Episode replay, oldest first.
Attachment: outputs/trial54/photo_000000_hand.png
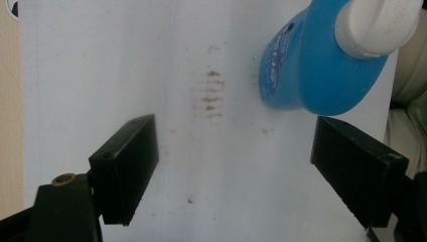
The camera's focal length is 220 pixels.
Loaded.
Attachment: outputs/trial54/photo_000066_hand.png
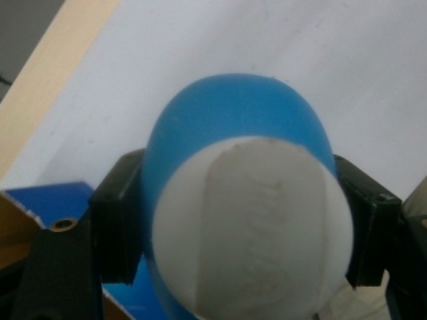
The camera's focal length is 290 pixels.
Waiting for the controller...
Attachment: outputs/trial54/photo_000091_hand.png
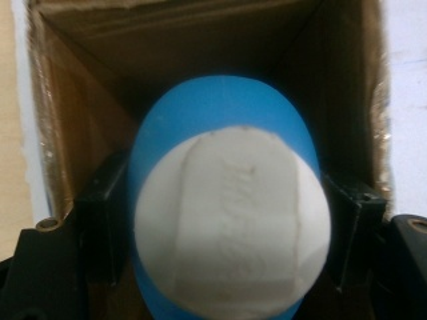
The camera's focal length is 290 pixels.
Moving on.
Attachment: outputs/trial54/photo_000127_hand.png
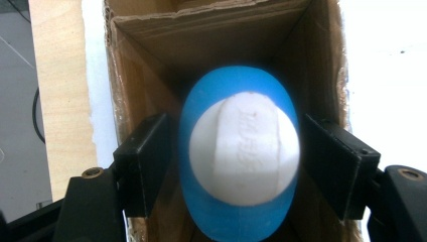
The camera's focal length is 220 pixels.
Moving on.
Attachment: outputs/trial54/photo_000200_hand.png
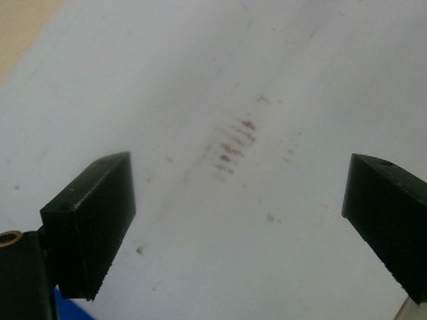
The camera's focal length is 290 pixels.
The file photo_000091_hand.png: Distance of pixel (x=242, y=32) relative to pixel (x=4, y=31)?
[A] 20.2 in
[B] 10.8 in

B

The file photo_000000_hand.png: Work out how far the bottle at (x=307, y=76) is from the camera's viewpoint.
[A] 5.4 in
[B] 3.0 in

A

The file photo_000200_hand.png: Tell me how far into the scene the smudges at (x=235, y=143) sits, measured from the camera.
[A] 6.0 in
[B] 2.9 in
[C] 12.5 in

C

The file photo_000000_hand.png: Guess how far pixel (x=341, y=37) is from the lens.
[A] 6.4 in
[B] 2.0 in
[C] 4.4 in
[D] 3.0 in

C

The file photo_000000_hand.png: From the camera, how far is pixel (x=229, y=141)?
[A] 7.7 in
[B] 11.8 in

B

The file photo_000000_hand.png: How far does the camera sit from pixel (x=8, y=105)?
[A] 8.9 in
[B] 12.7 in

B

